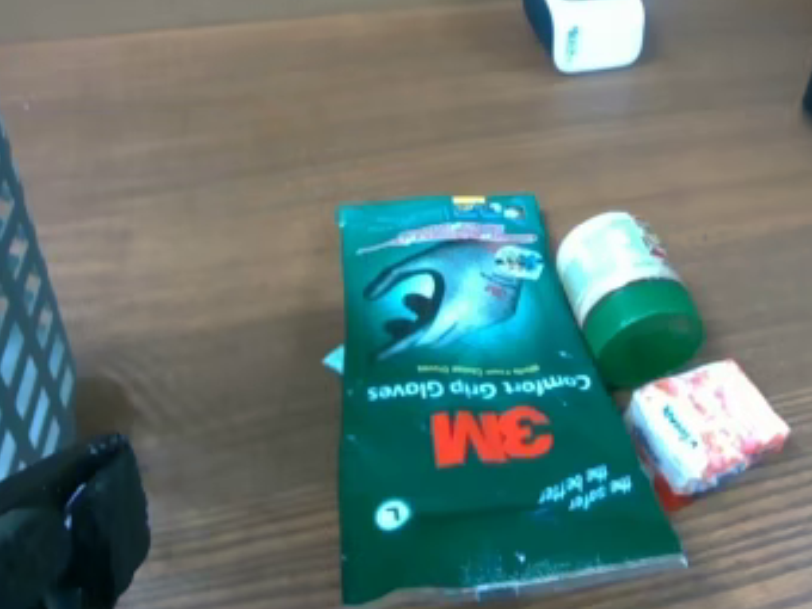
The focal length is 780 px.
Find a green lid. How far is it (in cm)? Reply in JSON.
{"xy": [646, 318], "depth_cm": 41.6}
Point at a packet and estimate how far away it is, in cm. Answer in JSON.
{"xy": [497, 497], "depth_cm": 33.7}
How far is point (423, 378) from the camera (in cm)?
39.0
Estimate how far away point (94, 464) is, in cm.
8.6
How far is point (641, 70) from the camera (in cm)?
72.2
